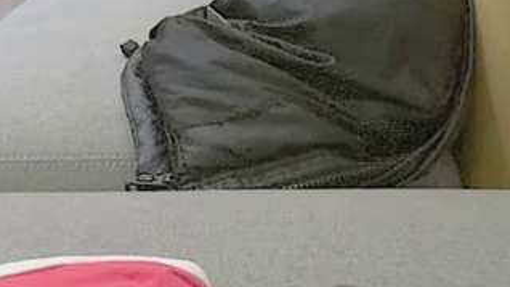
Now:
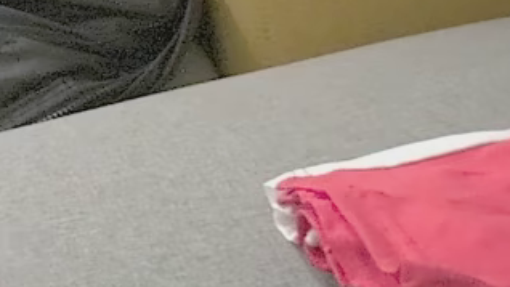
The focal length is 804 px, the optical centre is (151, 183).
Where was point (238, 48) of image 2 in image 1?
[493, 160]
